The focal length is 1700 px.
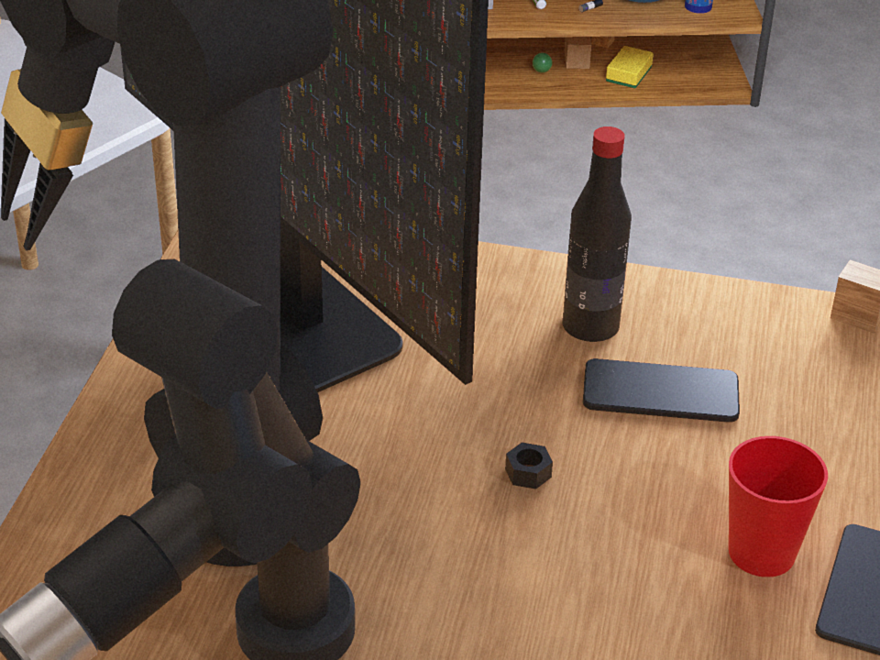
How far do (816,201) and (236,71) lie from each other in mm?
2100

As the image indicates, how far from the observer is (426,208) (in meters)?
1.431

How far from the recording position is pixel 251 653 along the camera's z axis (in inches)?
55.19

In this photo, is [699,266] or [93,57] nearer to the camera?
[93,57]

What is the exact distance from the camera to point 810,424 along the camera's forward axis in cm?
166.2

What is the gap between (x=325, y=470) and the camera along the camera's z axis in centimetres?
129.4

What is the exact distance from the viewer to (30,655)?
1.102 metres

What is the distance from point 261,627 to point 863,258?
72.54 inches

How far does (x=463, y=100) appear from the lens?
1324mm

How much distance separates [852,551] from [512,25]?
1914 millimetres

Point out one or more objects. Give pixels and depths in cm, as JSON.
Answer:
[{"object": "cup", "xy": [765, 521], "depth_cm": 144.8}, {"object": "nut", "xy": [529, 457], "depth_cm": 160.3}]

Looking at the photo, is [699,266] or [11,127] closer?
[11,127]

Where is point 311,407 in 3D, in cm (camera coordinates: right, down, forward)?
(-11.1, 6.7, 146.7)

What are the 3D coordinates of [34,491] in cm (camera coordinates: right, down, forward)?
(-37.3, 14.9, 156.6)

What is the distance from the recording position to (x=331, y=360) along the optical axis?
170.8 cm

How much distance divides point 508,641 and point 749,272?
1.607 m

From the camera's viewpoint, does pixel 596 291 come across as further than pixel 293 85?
Yes

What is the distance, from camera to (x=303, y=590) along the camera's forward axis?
1.370m
